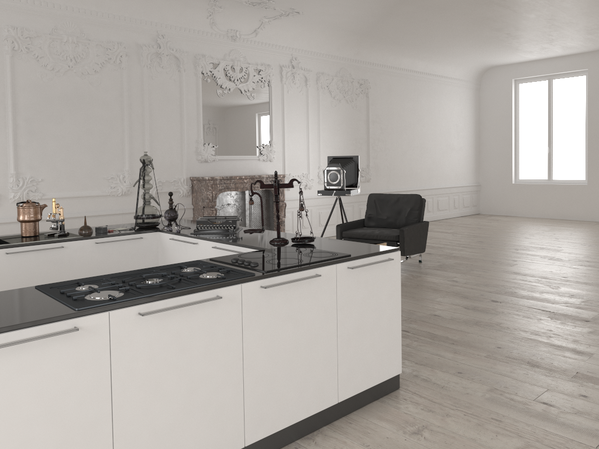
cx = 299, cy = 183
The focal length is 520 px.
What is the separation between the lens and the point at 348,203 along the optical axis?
10.3 m

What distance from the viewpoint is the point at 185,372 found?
2186 millimetres

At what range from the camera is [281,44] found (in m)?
8.97

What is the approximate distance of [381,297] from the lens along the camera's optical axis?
3.07m

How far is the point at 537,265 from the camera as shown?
6.94 metres

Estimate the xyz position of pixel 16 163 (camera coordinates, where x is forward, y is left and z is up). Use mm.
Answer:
(6217, 3408, 238)

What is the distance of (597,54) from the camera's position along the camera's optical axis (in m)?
11.5

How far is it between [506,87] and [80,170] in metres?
10.5

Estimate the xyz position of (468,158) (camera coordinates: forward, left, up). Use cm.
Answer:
(1334, -437, 63)

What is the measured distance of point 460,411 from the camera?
9.57ft

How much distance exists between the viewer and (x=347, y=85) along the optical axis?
1018 centimetres

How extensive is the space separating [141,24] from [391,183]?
243 inches

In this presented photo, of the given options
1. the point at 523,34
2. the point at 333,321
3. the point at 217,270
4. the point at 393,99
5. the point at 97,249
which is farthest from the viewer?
the point at 393,99

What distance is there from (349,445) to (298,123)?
23.4 ft

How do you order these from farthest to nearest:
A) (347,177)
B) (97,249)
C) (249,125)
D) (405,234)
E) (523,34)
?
1. (523,34)
2. (249,125)
3. (347,177)
4. (405,234)
5. (97,249)

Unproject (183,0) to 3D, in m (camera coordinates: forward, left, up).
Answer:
(7.39, 1.65, 2.62)

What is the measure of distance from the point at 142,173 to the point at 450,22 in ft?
21.8

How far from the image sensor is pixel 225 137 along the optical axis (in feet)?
27.1

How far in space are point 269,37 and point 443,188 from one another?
6086 millimetres

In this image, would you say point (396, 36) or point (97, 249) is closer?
point (97, 249)

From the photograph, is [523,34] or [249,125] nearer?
[249,125]

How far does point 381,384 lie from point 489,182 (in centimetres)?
1142

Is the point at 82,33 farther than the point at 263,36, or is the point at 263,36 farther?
the point at 263,36
